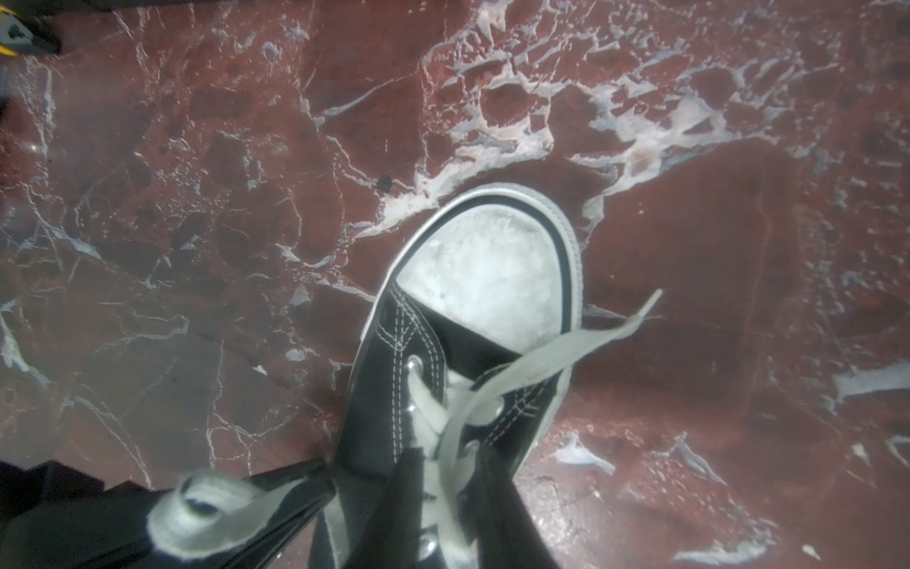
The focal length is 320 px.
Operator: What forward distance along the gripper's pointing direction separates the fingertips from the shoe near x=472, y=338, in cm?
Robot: 3 cm
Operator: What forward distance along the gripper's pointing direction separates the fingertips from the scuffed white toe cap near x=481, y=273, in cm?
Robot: 4 cm
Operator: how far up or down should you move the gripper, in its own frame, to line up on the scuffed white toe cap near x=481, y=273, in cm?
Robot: up 4 cm
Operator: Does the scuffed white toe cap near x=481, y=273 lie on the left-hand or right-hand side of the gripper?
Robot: right
